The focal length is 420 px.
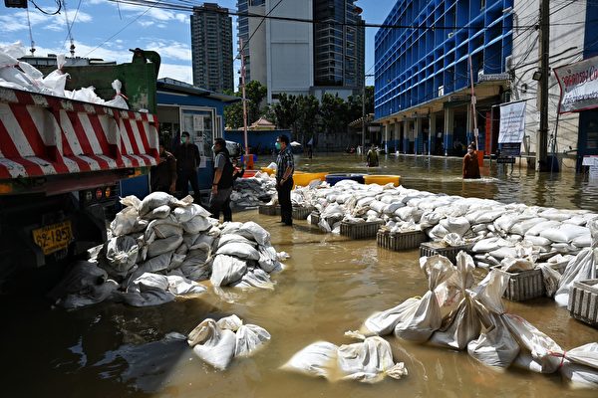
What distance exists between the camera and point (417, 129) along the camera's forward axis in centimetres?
3881

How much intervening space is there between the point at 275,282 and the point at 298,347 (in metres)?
1.46

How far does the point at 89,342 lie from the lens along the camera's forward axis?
2.94m

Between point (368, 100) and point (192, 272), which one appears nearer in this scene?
point (192, 272)

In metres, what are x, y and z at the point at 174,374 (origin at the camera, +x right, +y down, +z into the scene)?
(-0.74, 1.05, 2.48)

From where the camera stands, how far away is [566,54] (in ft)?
46.1

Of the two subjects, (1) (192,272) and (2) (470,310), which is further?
(1) (192,272)

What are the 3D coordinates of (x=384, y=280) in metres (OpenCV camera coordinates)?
(0.86, 0.82, 4.21)

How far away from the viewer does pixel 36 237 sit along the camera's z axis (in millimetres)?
2830

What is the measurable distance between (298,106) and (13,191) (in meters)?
47.7

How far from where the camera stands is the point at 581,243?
3.89m

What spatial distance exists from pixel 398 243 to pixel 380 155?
35.9m

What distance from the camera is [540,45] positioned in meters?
14.4

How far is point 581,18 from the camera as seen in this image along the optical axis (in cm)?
1316

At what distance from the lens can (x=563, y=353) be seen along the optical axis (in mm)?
2422

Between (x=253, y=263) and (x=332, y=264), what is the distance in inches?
38.3

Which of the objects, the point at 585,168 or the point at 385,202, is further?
the point at 585,168

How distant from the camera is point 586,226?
4160mm

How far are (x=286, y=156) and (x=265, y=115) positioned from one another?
152 ft

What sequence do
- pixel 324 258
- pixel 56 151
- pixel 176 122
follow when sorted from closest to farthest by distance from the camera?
pixel 56 151 → pixel 324 258 → pixel 176 122

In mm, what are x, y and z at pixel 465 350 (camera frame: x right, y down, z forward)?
(1076, 980, 2693)

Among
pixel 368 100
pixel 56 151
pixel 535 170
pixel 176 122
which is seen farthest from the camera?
pixel 368 100

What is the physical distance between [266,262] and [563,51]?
576 inches
